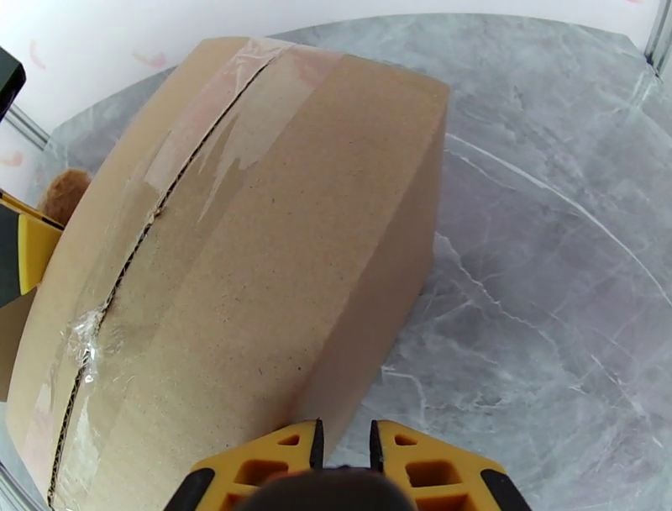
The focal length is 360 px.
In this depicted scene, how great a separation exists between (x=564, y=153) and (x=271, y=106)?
0.885ft

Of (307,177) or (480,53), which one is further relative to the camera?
(480,53)

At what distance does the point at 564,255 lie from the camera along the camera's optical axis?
0.233 meters

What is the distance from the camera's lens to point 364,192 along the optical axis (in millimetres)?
97

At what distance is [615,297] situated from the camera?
8.30 inches

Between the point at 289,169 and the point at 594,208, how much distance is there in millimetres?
264

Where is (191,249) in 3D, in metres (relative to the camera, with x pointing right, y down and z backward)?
(-0.046, -0.002, -0.098)

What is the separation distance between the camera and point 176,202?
105 mm

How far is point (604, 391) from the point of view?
0.189m

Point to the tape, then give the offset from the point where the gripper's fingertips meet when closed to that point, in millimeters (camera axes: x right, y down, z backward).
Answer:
(252,109), offset (-34, -99, -21)

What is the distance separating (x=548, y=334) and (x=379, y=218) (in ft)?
0.634

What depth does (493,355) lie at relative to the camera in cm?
22.1

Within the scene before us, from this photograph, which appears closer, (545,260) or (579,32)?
(545,260)

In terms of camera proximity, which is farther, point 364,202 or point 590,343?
point 590,343

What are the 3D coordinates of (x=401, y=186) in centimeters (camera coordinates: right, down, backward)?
(1.5, -1.9, -9.7)

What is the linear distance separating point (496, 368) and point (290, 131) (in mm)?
201

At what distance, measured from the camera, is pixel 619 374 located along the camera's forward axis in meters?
0.190

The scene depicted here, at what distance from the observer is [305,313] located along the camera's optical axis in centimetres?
9.0
